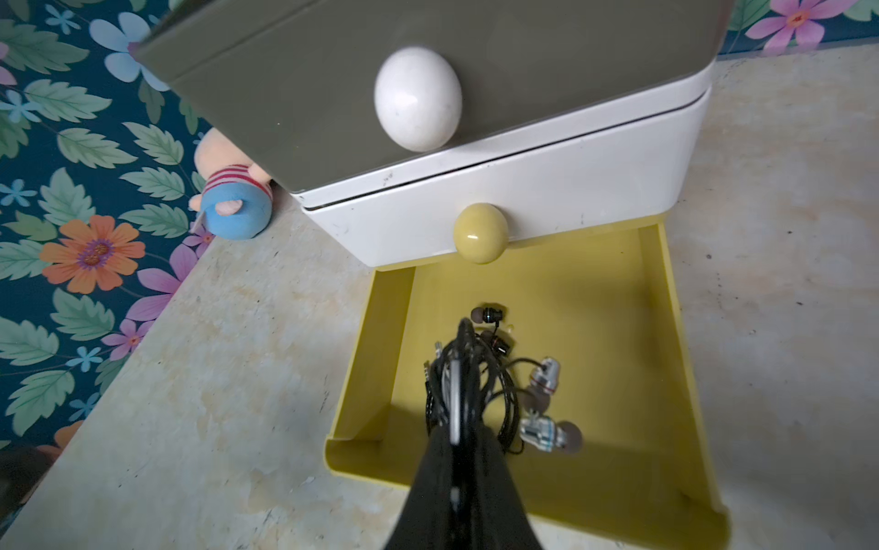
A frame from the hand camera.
is the knob near (416, 83) less than 4.5 centimetres across
Yes or no?
Yes
Which horizontal direction in the frame leads the knob near (416, 83) to the yellow drawer near (584, 289)?
right
Suppose the knob near (416, 83) doesn't move. Would the yellow drawer near (584, 289) have to travel farther from the camera or closer to the camera to reach it?
closer
In the image, is the knob near (416, 83) up or down from the yellow drawer near (584, 289)?
up
